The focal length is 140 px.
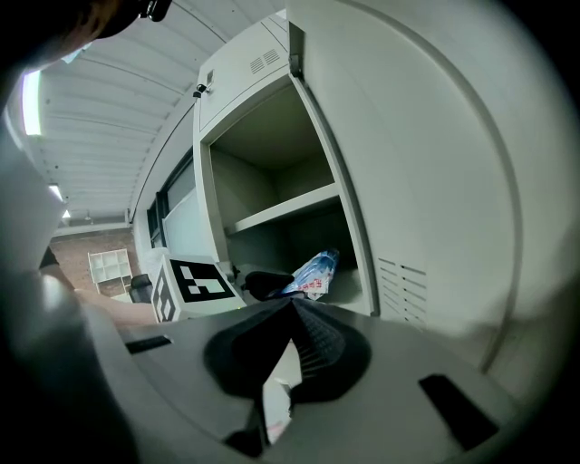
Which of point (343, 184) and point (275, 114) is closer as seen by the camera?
point (343, 184)

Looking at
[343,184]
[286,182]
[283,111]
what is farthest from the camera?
[286,182]

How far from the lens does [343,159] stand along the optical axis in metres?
0.15

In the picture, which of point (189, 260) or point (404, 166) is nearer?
point (404, 166)

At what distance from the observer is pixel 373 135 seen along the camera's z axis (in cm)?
8.2

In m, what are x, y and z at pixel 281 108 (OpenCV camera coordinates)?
(-0.022, -0.264, 0.233)

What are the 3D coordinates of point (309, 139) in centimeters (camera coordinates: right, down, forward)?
(5.8, -30.4, 39.6)

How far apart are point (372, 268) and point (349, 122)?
0.16 metres

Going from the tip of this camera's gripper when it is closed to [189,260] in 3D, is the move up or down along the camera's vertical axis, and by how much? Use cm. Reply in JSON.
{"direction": "up", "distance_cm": 2.4}

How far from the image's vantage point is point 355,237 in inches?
5.83

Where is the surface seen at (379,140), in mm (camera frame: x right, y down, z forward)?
(64, -67, 80)

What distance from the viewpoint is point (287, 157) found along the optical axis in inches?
19.35

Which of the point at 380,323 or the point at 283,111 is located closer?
the point at 380,323

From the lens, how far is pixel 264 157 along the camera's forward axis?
44.0 cm

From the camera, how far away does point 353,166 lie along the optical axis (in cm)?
13.3

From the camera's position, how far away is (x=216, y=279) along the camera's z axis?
125mm

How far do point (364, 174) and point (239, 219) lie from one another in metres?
0.31

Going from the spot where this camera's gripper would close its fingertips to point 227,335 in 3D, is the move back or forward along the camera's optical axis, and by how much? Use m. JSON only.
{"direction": "back", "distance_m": 0.059}

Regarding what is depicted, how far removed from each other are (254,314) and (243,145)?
40.0cm

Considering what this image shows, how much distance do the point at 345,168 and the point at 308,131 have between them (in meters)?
0.30

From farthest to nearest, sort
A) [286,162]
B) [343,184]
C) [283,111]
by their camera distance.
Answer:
[286,162], [283,111], [343,184]

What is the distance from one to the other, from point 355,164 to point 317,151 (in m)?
0.46

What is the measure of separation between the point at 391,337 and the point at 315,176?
58.8cm

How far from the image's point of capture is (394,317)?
0.12 meters

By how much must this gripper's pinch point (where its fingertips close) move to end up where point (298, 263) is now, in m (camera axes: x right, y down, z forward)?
(0.039, 0.095, 0.527)

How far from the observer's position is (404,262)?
0.305 ft

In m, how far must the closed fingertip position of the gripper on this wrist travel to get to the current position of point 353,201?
0.12
